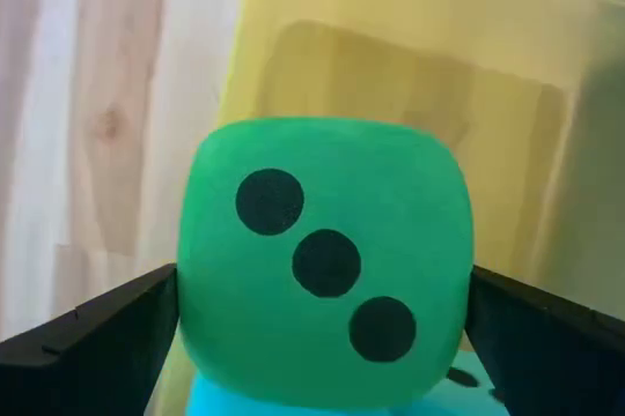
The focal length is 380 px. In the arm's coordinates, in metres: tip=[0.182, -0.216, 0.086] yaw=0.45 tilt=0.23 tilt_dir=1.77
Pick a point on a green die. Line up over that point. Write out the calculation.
Green die: pixel (323, 260)
Going straight down, the gripper lands at: (320, 276)
Offset right in the picture: about -0.001 m
Offset up in the picture: about 0.008 m
Picture right, in the arm's axes = (cos(yaw), sin(yaw)) = (cos(0.45), sin(0.45)) = (0.900, 0.435)
Picture up, in the arm's axes = (-sin(yaw), cos(yaw)) = (-0.435, 0.900)
Move = offset right * picture right + offset up * picture up = -0.001 * (0.900, 0.435) + 0.008 * (-0.435, 0.900) = (-0.004, 0.007) m
New position = tip + move = (0.182, -0.216) + (-0.004, 0.007) = (0.178, -0.209) m
Distance to move = sqrt((-0.004)^2 + 0.007^2) = 0.008 m
Lined up already (within 0.02 m)? 0.008 < 0.02, so yes
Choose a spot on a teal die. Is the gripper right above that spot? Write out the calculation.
Teal die: pixel (282, 329)
Going straight down, the gripper lands at: (320, 276)
Offset right in the picture: about -0.012 m
Offset up in the picture: about -0.009 m
Picture right, in the arm's axes = (cos(yaw), sin(yaw)) = (cos(0.45), sin(0.45)) = (0.900, 0.435)
Picture up, in the arm's axes = (-sin(yaw), cos(yaw)) = (-0.435, 0.900)
Move = offset right * picture right + offset up * picture up = -0.012 * (0.900, 0.435) + (-0.009) * (-0.435, 0.900) = (-0.007, -0.013) m
New position = tip + move = (0.182, -0.216) + (-0.007, -0.013) = (0.175, -0.229) m
Distance to move = sqrt((-0.007)^2 + (-0.013)^2) = 0.015 m
Lined up (within 0.02 m)? 0.015 < 0.02, so yes
